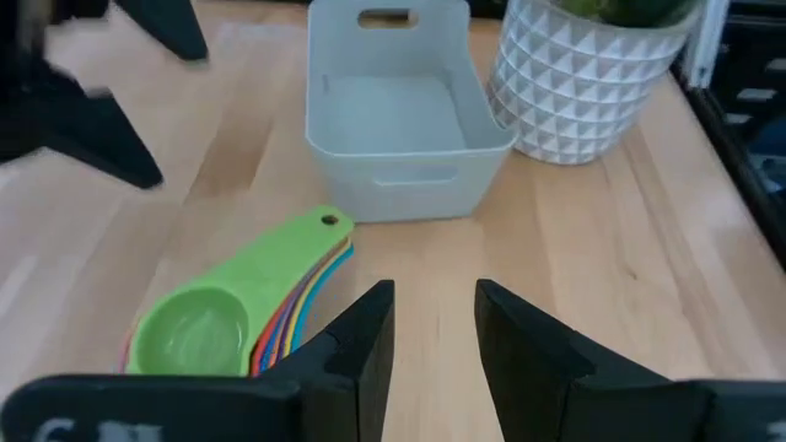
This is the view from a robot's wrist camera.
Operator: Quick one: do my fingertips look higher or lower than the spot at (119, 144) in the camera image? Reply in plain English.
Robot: The fingertips are lower in the camera image.
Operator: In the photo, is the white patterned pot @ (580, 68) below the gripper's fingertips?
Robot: Nope.
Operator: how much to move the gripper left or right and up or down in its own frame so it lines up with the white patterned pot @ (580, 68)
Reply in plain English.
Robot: It's 11.8 centimeters to the right and 6.5 centimeters up.
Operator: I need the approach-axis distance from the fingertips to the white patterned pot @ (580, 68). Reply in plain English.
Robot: Estimated 20.2 centimeters.
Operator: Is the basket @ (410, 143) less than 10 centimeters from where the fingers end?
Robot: Nope
